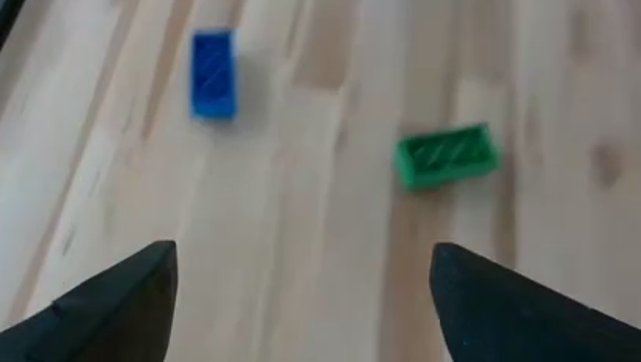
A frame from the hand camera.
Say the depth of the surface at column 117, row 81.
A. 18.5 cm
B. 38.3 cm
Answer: B
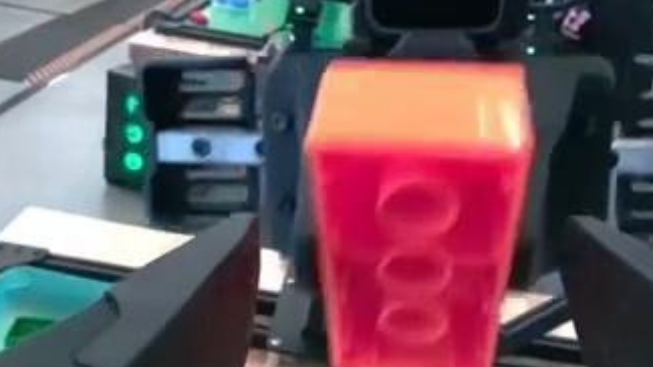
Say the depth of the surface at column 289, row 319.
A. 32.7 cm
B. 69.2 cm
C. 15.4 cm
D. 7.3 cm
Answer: B
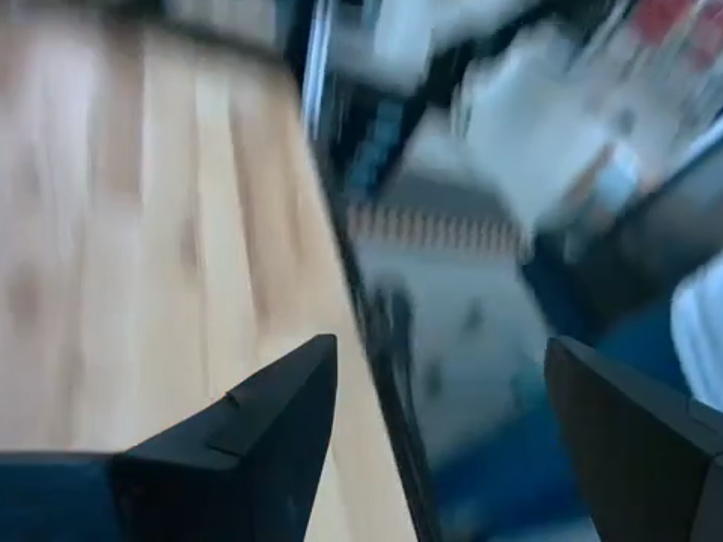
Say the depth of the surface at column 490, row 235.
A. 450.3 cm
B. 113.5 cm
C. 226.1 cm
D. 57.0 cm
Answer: C
